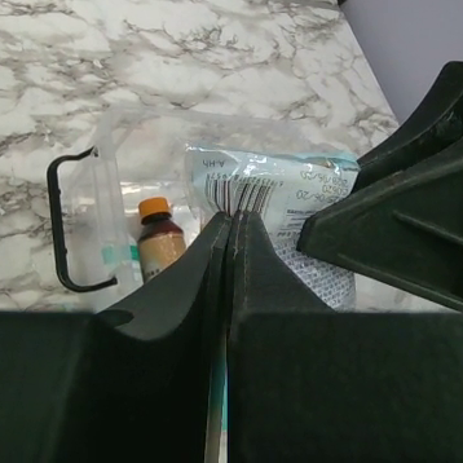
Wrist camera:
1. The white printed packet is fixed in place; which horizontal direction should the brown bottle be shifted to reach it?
Right
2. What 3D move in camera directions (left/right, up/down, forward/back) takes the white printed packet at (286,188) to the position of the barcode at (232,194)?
Left: 1.7 cm, down: 0.2 cm and back: 0.5 cm
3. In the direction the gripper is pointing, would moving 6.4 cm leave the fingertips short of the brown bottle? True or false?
True
